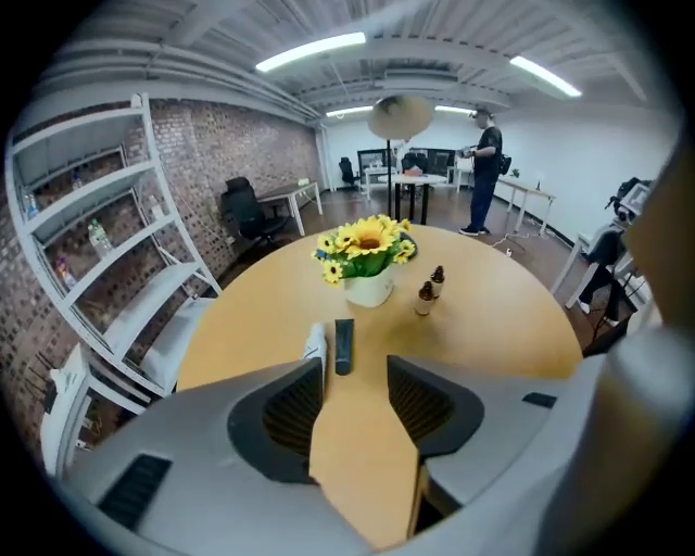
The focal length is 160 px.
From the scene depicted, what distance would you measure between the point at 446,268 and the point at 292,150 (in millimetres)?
4548

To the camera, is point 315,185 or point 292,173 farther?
point 292,173

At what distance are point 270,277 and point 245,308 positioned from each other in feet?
0.44

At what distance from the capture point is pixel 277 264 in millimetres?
550

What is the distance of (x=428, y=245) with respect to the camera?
548mm

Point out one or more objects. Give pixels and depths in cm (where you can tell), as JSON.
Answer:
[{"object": "wall", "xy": [235, 153], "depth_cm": 183.0}, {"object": "swivel chair", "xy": [247, 215]}]

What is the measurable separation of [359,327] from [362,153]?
5994 millimetres

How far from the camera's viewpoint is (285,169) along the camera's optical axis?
10.424 feet

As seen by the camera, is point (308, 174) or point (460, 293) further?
point (308, 174)

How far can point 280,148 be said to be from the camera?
2.91 metres

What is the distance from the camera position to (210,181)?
1.54m

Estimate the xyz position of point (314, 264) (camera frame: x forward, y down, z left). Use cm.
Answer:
(52.2, -3.1, 12.3)

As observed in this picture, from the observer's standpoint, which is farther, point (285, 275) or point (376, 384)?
point (285, 275)

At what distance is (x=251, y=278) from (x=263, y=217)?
6.879 feet

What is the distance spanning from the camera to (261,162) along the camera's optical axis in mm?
2425

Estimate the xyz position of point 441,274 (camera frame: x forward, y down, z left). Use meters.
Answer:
(0.321, 0.001, -0.186)

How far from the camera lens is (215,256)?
5.788 feet

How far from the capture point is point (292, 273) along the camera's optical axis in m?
0.50
